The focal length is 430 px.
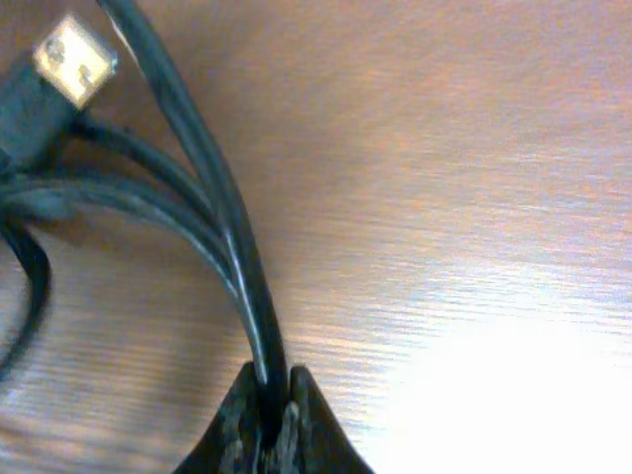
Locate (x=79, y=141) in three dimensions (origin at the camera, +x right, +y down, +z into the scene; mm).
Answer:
(-66, -27, 114)

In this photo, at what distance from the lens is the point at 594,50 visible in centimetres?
10.9

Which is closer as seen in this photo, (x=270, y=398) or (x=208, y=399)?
(x=270, y=398)

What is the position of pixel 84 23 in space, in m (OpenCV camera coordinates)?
(-0.064, -0.060, 0.113)

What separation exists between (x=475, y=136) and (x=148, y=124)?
0.286ft

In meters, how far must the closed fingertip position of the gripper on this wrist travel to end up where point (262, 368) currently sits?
0.012

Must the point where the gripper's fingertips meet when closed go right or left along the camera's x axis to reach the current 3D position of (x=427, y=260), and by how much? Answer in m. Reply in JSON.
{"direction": "right", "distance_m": 0.037}

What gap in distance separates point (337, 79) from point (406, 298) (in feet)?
0.195

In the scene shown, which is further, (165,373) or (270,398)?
(165,373)

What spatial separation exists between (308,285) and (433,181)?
0.042 metres

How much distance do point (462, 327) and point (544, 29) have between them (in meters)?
0.077

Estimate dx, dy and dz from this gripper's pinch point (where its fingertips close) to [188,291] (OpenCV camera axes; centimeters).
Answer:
(-2.7, -2.0, 2.0)

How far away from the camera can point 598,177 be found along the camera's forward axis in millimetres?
111

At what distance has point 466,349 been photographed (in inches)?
4.51

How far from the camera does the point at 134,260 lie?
0.115 meters

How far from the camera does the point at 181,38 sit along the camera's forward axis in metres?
0.111

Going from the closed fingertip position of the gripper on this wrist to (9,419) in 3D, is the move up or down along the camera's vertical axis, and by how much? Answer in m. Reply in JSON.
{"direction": "down", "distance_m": 0.020}

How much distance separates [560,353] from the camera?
0.374 feet

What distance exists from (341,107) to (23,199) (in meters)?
0.089

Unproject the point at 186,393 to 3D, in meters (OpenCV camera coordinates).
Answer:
(-0.036, 0.043, 0.116)

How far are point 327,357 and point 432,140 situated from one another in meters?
0.063

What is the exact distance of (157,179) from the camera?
0.110m

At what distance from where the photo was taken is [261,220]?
114 mm

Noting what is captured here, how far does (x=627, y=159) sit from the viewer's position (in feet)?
0.363
